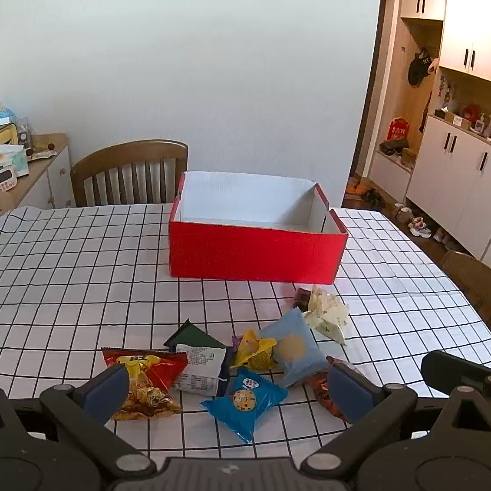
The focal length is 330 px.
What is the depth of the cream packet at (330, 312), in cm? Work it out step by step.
Physical size ≈ 5.9 cm
Edge pixels: (320, 333), (339, 297)
Size in pixels = √((339 − 320)² + (333 − 297)²) = 41 px
Depth = focal length × physical size / size in pixels = 330 × 5.9 / 41 = 47.5 cm
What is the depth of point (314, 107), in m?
1.204
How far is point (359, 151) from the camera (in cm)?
297.6
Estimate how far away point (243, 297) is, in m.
0.512
